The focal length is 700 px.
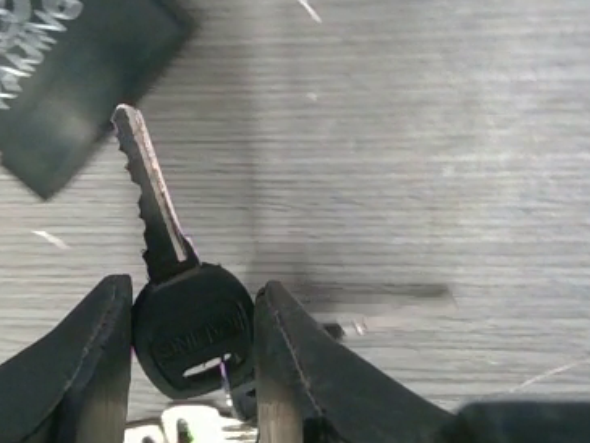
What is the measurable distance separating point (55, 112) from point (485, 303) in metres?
0.126

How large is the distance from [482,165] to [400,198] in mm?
22

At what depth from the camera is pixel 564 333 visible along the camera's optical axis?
206 mm

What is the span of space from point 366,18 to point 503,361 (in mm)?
105

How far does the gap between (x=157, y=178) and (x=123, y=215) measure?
0.054 meters

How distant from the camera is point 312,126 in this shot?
0.605ft

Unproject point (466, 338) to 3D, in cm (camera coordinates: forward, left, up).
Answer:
(20.6, -4.8, -3.3)

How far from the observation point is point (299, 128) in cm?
18.4

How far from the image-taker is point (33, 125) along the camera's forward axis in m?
0.155

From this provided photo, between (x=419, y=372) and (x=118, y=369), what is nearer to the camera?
(x=118, y=369)

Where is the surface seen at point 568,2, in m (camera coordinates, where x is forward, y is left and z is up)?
(0.175, -0.065, 0.053)

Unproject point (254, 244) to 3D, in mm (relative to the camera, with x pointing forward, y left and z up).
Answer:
(195, 12, -7)

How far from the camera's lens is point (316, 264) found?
19.8cm

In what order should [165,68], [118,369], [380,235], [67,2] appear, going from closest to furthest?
[118,369] → [67,2] → [165,68] → [380,235]

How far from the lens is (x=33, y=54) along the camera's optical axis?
0.150 metres

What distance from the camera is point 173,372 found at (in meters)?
0.144

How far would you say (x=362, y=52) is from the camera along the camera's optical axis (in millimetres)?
178

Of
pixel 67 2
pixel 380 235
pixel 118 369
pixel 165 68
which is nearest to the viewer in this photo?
pixel 118 369

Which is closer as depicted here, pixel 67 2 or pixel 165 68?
pixel 67 2

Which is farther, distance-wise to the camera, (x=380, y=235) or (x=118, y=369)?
(x=380, y=235)

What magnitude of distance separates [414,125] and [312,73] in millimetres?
30

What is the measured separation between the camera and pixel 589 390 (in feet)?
0.697

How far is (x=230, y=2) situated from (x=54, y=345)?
0.347 ft
